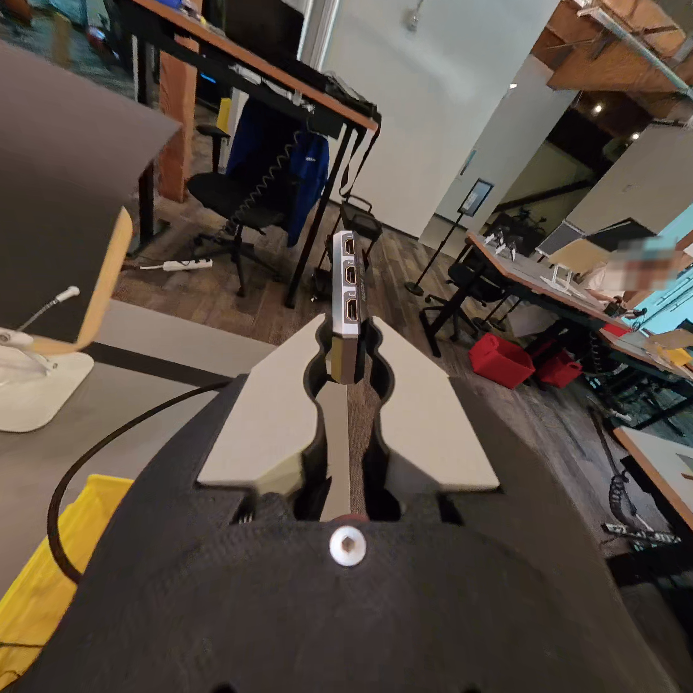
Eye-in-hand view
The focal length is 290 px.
Would you say the surface at x=512, y=488 sits under 5 inches away from the camera? True or false?
=> true
Q: distance between the surface at x=512, y=488 and the surface at x=386, y=244?
=> roughly 170.9 inches
How far apart, point to point, are the surface at x=668, y=483 and the surface at x=158, y=147?
=> roughly 63.3 inches
